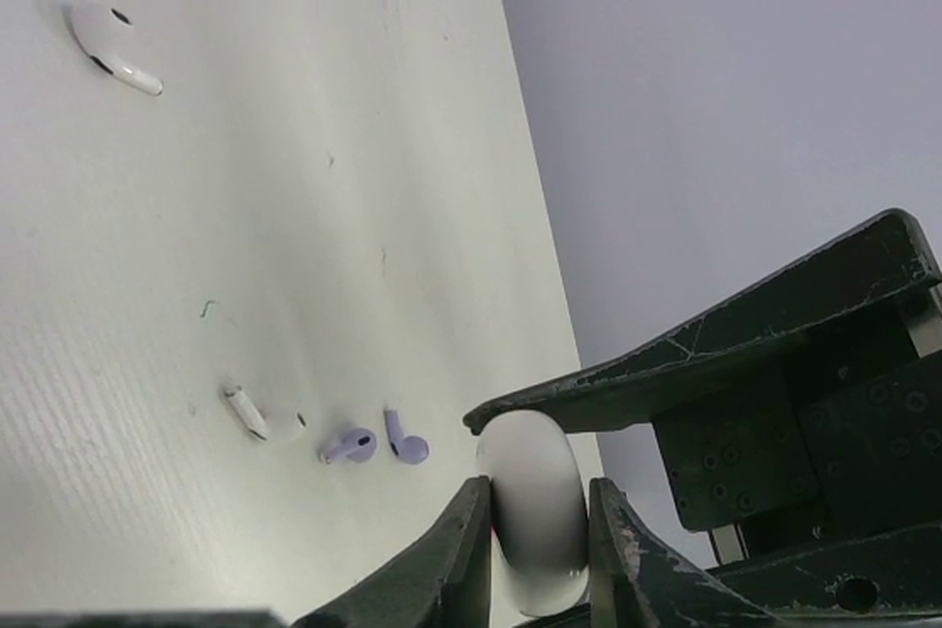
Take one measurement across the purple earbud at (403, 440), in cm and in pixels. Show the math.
Actual span ≈ 2.7 cm
Endpoints: (385, 422), (422, 459)
Span in pixels = √((422 - 385)² + (459 - 422)²) = 52 px
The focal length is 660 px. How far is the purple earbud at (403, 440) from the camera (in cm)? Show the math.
Depth = focal length × actual span / span in pixels = 660 × 2.7 / 52 = 34.3 cm
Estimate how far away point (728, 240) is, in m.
0.72
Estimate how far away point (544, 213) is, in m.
0.68
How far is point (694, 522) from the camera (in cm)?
21.3
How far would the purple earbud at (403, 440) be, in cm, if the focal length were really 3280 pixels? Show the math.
Depth = focal length × actual span / span in pixels = 3280 × 2.7 / 52 = 170.3 cm
